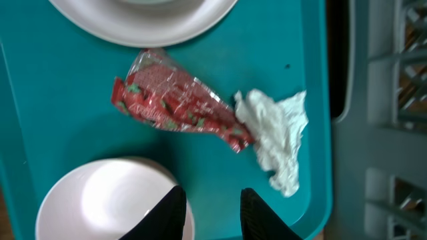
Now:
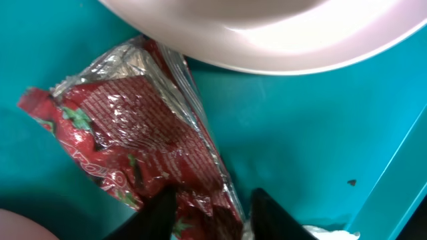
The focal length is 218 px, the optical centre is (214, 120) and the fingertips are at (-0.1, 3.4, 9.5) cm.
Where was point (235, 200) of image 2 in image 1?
[220, 99]
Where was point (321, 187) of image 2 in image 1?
[271, 76]
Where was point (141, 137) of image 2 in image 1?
[162, 86]
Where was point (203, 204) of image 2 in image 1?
[205, 107]
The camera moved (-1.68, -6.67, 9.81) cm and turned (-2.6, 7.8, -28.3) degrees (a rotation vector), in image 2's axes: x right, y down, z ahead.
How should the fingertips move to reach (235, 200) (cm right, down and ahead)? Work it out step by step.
Match in image 1: (220, 99)
Lens distortion: small
Corrected for the turn = (220, 99) rotated by (2.6, -7.8, 28.3) degrees = (203, 87)
Parallax in y = 87 - 200 = -113 px
Pixels from centre = 87 - 120 = -33 px
Depth = (focal length * move down - pixels from centre * move ahead) / parallax = (218 * (-6.67) - (-33) * 9.81) / (-113) = (-1454.06 - (-323.73)) / (-113) = -1130.33 / (-113) = 10.0 cm
Right of the camera = (x - centre x) * depth / focal length = (235 - 214) * 10.0 / 218 = 1.0 cm
Down from the camera = (y - centre y) * depth / focal length = (200 - 120) * 10.0 / 218 = 3.7 cm
Offset = (right, down, depth) - fingertips = (1.0, 3.7, 10.0) - (-0.1, 3.4, 9.5) = (1.1, 0.3, 0.5) cm
Between the fingers? yes
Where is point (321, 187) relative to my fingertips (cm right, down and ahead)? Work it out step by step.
Match in image 1: (271, 76)
Lens distortion: small
Corrected for the turn = (271, 76) rotated by (2.6, -7.8, 28.3) degrees = (258, 92)
Parallax in y = 92 - 187 = -95 px
Pixels from centre = 92 - 120 = -28 px
Depth = (focal length * move down - pixels from centre * move ahead) / parallax = (218 * (-6.67) - (-28) * 9.81) / (-95) = (-1454.06 - (-274.68)) / (-95) = -1179.38 / (-95) = 12.4 cm
Right of the camera = (x - centre x) * depth / focal length = (321 - 214) * 12.4 / 218 = 6.1 cm
Down from the camera = (y - centre y) * depth / focal length = (187 - 120) * 12.4 / 218 = 3.8 cm
Offset = (right, down, depth) - fingertips = (6.1, 3.8, 12.4) - (-0.1, 3.4, 9.5) = (6.2, 0.4, 2.9) cm
Between the fingers? no
